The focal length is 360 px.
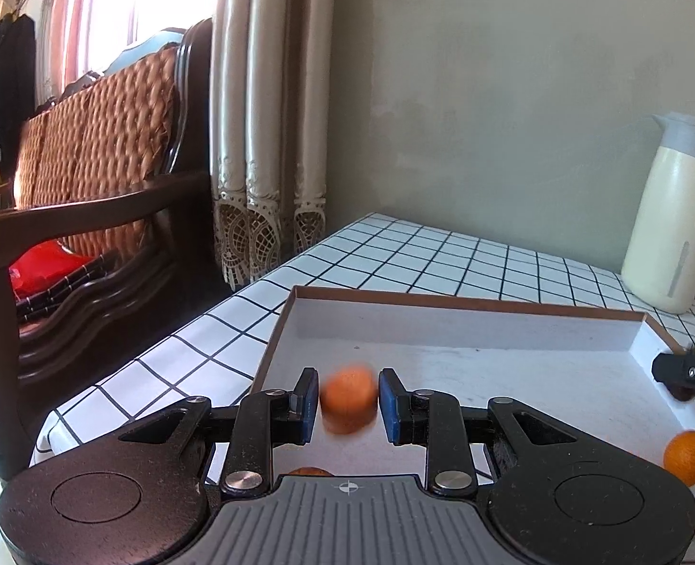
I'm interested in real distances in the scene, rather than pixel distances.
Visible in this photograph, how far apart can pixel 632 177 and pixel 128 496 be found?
0.63 m

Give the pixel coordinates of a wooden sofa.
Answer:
(87, 162)

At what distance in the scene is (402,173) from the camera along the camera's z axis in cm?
58.2

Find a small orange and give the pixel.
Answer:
(687, 456)

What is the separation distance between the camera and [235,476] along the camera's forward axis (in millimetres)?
61

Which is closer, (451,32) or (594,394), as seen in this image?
(594,394)

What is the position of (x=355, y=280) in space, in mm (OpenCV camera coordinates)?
(9, -2, 384)

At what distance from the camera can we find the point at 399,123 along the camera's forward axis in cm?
55.2

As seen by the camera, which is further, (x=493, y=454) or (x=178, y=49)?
(x=178, y=49)

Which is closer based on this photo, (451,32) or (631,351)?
(631,351)

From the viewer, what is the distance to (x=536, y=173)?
48.2 centimetres

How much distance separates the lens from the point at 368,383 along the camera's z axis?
13.5 cm

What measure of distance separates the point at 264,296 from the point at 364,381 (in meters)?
0.22

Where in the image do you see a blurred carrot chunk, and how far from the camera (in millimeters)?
(349, 403), 129 millimeters

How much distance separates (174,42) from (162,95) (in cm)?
13.5

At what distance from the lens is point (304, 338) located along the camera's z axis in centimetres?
26.6

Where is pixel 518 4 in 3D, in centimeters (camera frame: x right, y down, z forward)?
(26.6, -43.7, 38.3)

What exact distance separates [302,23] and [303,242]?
384 mm

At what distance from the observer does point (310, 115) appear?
0.53 m

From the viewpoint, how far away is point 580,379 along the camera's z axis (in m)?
0.24
